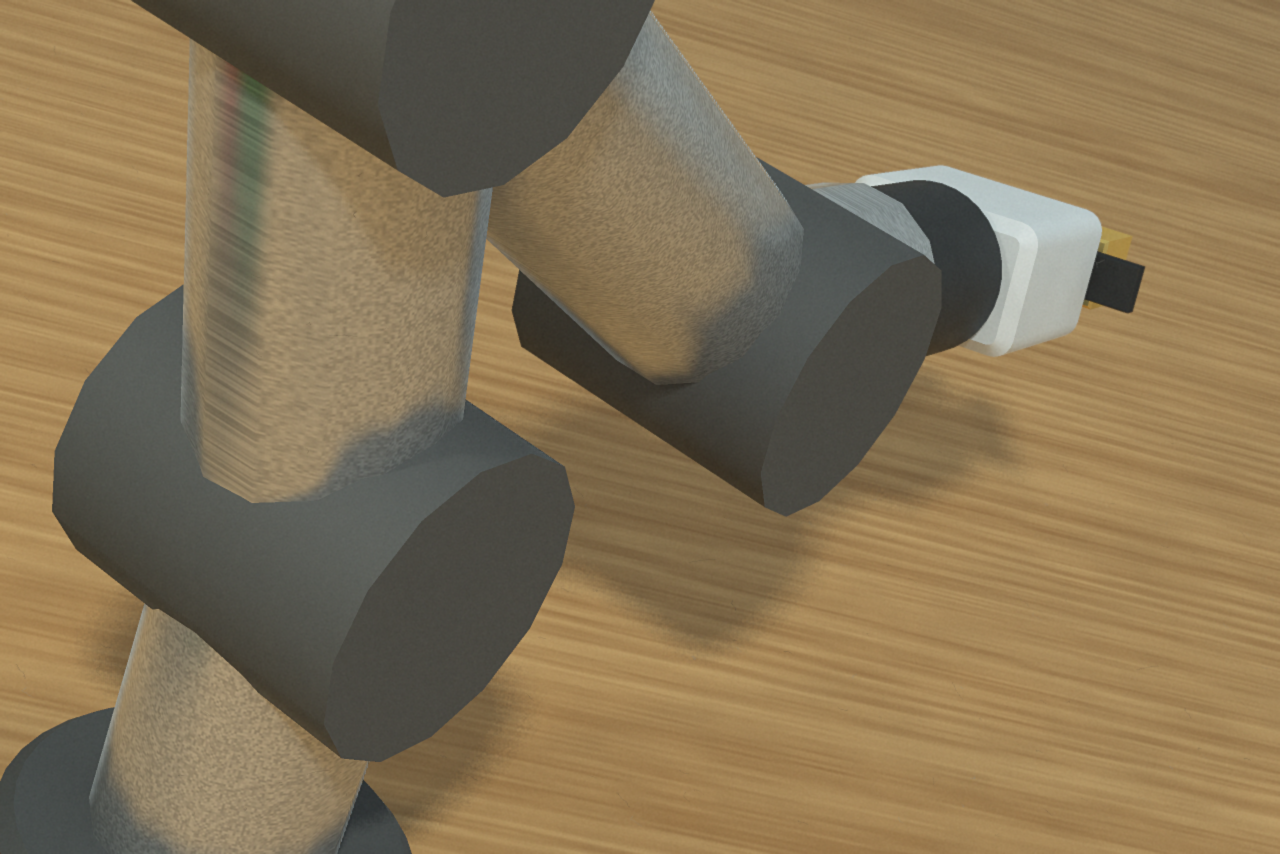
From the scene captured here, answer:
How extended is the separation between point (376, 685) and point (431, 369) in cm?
7.2

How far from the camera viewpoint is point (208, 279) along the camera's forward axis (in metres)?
0.46

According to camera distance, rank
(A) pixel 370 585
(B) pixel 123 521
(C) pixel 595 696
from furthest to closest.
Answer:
(C) pixel 595 696 → (B) pixel 123 521 → (A) pixel 370 585

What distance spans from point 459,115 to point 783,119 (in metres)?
0.89

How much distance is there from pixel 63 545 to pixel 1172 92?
1.08 meters

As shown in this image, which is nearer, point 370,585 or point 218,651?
point 370,585

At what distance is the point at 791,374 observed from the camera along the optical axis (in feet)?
1.92

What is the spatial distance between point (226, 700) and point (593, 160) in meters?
0.14

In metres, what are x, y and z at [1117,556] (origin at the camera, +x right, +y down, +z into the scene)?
(0.191, 0.052, 0.949)

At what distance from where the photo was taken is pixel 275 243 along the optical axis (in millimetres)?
444

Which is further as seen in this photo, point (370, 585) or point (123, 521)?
point (123, 521)

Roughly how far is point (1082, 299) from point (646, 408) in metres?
0.22

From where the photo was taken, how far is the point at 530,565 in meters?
0.53

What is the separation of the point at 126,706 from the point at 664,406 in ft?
0.52

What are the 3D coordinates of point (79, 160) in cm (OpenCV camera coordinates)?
(-22.4, -10.6, 94.7)

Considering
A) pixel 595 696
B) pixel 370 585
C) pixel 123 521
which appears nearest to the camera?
pixel 370 585

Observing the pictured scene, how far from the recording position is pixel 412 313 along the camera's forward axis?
460 mm

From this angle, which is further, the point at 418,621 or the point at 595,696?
the point at 595,696

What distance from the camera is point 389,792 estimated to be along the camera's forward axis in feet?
2.17

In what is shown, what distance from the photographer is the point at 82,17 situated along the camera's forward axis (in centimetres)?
107.9

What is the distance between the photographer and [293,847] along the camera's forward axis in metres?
0.54

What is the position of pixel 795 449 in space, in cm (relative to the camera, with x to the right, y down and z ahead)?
(4.0, 0.6, 60.8)

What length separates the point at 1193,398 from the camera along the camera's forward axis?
112.9cm
